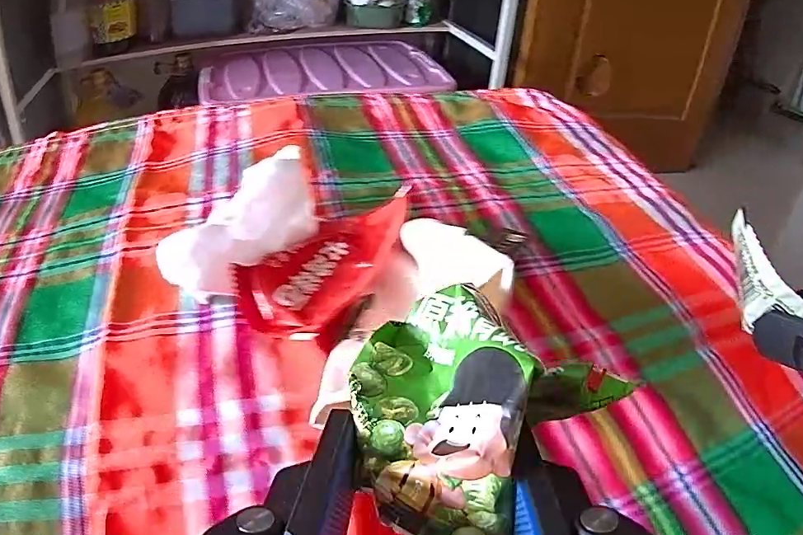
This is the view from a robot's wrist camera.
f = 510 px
Find the depth of the red wrapper. In inches, please. Tell me briefly.
=> The depth is 9 in.
For this image, determine the depth of the white tissue at (268, 215). In inches, please. Tell me briefly.
=> 9 in, roughly.
Looking at this picture, how long is the red wrapper? In inches, please. Tell me briefly.
=> Around 3 in, longest side.
How far into the scene is the green pea snack packet, counting from the camera? In inches, please. Tell me briefly.
=> It's about 4 in away.
How far apart, point to point, are the white tissue at (268, 215) and the green pea snack packet at (446, 390)? In inches, please. Tell me briefly.
=> About 6 in, straight-line.
